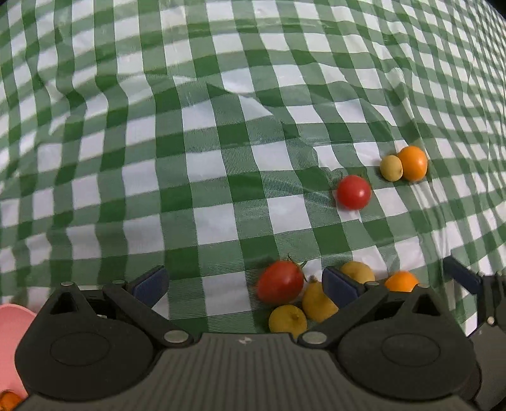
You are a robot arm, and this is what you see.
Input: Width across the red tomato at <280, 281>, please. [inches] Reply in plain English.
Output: The width across the red tomato at <280, 281> works out to 1.2 in.
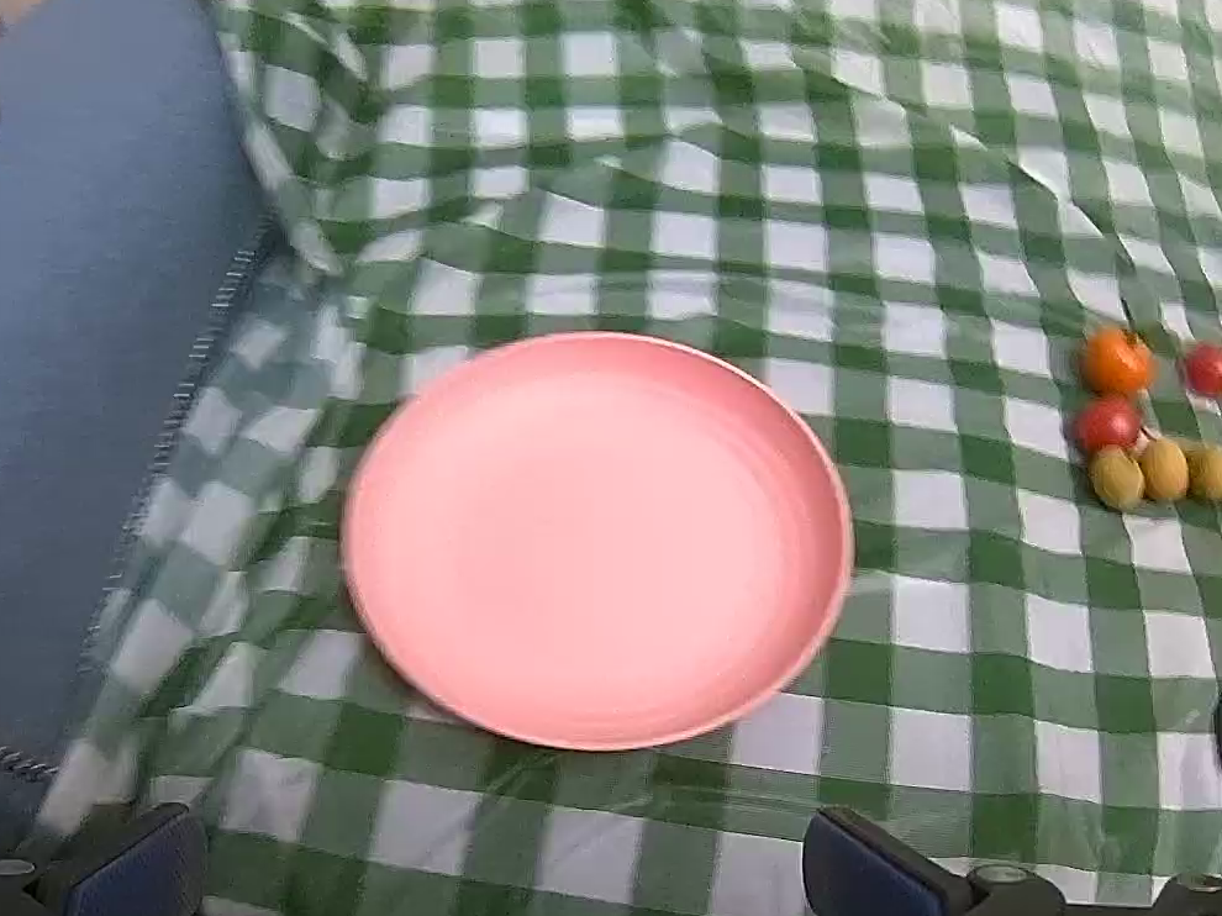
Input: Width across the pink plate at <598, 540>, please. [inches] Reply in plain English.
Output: The width across the pink plate at <598, 540> works out to 7.9 in.
